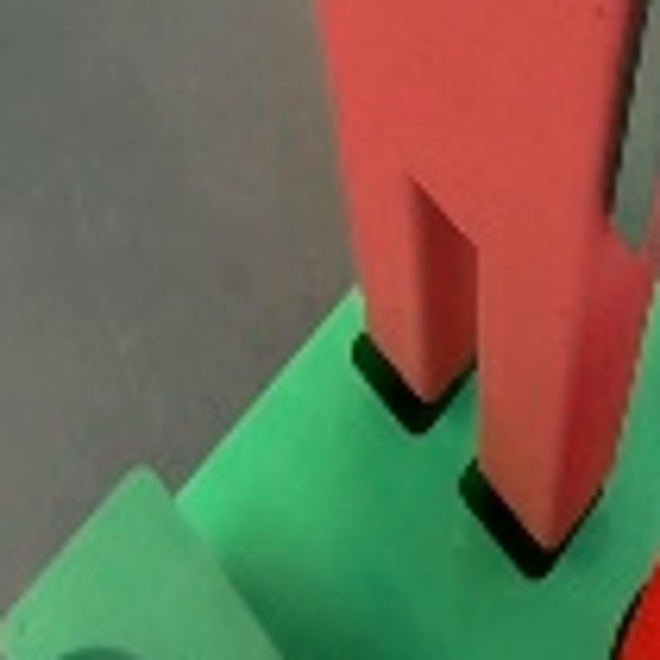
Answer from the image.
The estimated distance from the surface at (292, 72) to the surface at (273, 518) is 0.15 metres.
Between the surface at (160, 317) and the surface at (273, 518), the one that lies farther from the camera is the surface at (160, 317).
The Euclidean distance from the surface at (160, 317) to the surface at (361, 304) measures 0.09 metres.
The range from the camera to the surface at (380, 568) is 0.24 metres.
